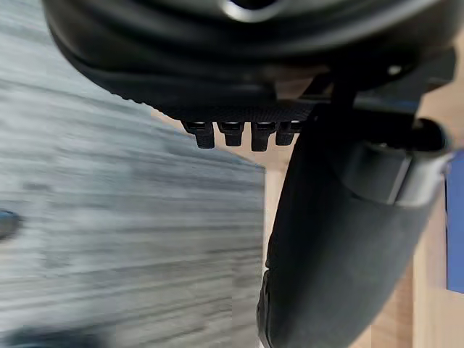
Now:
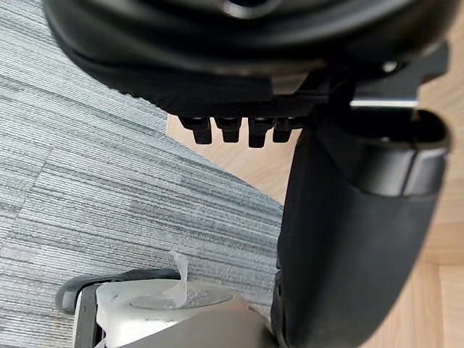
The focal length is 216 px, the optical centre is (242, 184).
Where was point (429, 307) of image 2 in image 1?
hidden
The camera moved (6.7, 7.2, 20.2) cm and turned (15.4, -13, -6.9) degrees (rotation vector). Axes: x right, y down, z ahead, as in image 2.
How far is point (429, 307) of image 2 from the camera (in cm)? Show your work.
Match in image 1: hidden, so can't triangulate
Estimated depth ≈ 45.8 cm
